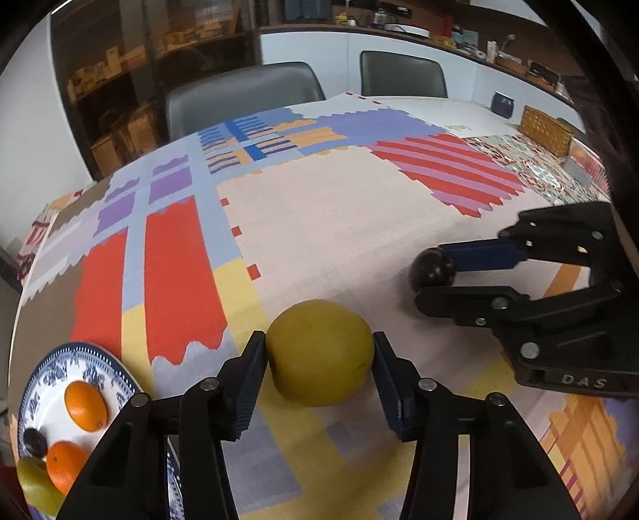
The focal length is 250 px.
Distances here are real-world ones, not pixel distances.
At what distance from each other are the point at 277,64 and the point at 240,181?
440mm

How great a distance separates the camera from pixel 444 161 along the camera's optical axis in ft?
0.921

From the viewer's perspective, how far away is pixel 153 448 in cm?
4.5

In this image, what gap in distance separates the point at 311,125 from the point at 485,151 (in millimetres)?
296

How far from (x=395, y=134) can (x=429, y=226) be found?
21.7 centimetres

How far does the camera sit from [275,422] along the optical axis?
104 millimetres

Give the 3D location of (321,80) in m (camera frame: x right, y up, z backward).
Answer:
(0.012, 0.784, -0.884)

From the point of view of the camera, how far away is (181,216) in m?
0.218

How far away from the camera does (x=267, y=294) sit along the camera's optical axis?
15.6 centimetres

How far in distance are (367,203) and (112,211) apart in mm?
323

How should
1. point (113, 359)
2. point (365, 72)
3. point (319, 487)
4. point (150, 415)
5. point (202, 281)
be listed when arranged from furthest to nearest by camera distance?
point (365, 72), point (202, 281), point (113, 359), point (319, 487), point (150, 415)

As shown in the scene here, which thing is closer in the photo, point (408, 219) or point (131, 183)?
point (408, 219)

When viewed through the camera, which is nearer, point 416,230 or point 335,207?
point 416,230

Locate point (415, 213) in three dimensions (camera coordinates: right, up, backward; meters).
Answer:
(0.085, 0.042, -0.207)

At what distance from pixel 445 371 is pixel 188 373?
14.9cm

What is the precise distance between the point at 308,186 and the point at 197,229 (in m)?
0.113

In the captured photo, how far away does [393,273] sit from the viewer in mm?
164

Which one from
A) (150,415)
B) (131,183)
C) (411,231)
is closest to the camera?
(150,415)

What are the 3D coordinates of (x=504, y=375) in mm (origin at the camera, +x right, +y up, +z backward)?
(114, -69, -110)

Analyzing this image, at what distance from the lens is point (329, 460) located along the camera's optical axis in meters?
0.091

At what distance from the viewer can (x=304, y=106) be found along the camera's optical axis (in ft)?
1.500

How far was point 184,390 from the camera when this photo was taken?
0.372 feet
